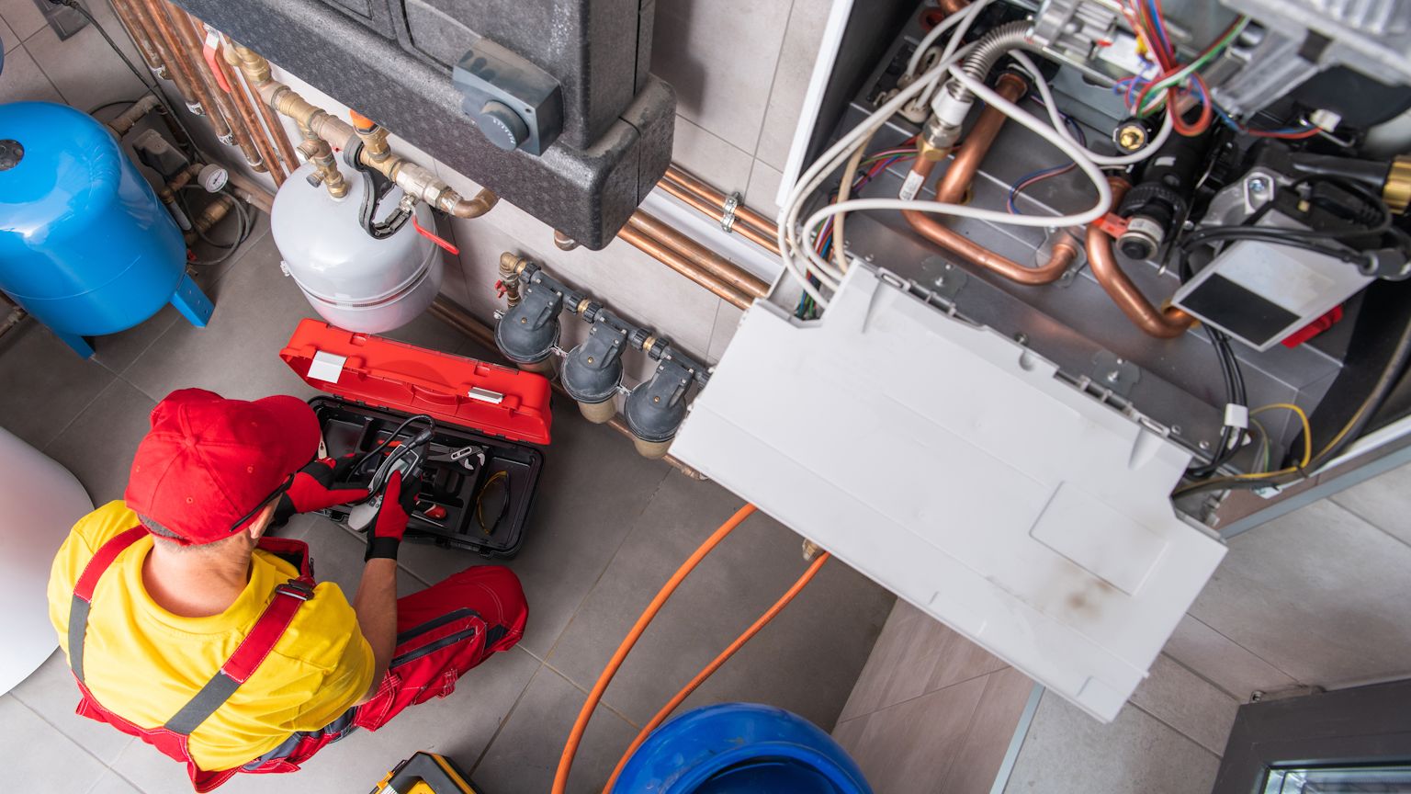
Determine the length of the open toolbox lid at (x=421, y=381).
[A] 52cm [B] 24cm

[A] 52cm

Okay, and how long is the brass pipe fitting at (x=344, y=134)?
[A] 27cm [B] 45cm

[B] 45cm

Say which is nearer to the lens: the brass pipe fitting at (x=344, y=134) or the open toolbox lid at (x=421, y=381).
[A] the brass pipe fitting [B] the open toolbox lid

[A] the brass pipe fitting

